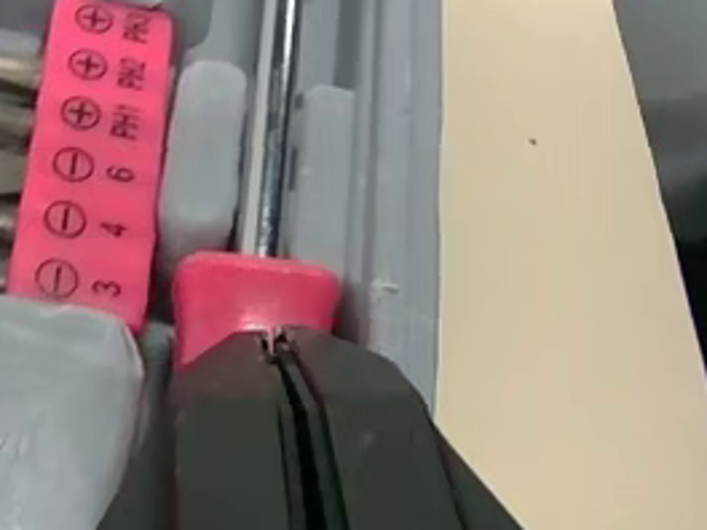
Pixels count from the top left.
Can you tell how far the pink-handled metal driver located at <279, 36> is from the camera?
Roughly 13.7 centimetres from the viewpoint.
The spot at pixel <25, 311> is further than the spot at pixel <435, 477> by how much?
The gap is 3.8 centimetres.
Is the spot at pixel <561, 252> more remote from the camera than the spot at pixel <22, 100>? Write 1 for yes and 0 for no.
1
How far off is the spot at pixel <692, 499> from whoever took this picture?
Around 14.0 centimetres.
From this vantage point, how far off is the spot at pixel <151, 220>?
Around 12.0 centimetres.
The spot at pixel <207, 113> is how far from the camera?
It's about 12.9 centimetres away.
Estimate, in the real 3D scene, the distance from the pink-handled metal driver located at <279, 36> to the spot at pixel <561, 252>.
I'd say 5.1 centimetres.
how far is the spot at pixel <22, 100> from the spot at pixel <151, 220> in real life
Around 2.5 centimetres.
